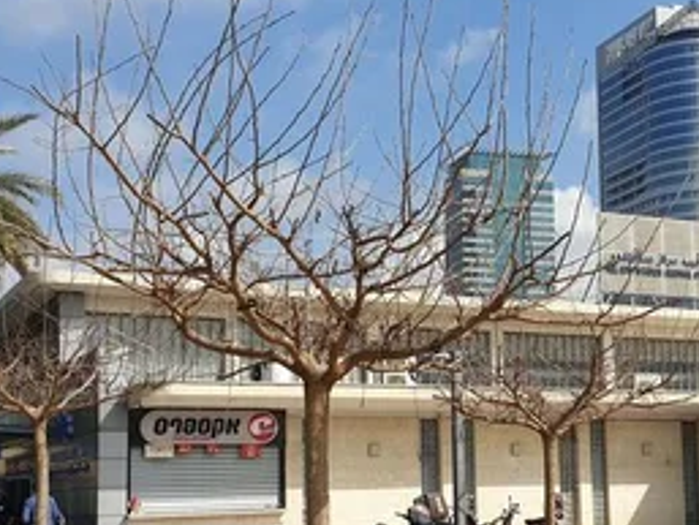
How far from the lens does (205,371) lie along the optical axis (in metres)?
28.7

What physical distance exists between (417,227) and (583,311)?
23255 millimetres

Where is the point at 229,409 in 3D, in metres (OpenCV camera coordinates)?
(-2.77, 3.43, 28.26)

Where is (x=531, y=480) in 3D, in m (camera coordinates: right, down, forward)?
(4.82, 5.75, 31.50)

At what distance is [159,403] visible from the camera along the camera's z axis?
2738 centimetres

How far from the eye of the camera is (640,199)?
12111mm

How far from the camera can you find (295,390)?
2812 centimetres

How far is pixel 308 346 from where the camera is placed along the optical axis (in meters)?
8.21

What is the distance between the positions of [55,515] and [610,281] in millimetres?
18349

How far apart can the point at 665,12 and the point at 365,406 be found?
47.5 feet

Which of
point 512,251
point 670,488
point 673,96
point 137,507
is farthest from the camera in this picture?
point 670,488

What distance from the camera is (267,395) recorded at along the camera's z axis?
28.1 meters

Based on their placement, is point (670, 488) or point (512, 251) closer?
point (512, 251)

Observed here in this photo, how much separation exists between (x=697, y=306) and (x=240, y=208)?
92.8ft

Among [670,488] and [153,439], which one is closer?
[153,439]

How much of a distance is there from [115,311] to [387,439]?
7.41 meters

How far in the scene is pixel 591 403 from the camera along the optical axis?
17111 millimetres

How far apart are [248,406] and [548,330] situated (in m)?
7.96

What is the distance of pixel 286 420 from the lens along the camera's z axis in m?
29.3

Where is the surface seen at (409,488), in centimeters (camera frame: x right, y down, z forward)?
(150, 567, 3007)

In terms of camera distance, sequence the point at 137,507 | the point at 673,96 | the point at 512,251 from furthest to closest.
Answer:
the point at 137,507, the point at 673,96, the point at 512,251

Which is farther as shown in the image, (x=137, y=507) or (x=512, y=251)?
(x=137, y=507)

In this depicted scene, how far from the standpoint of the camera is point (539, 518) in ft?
103
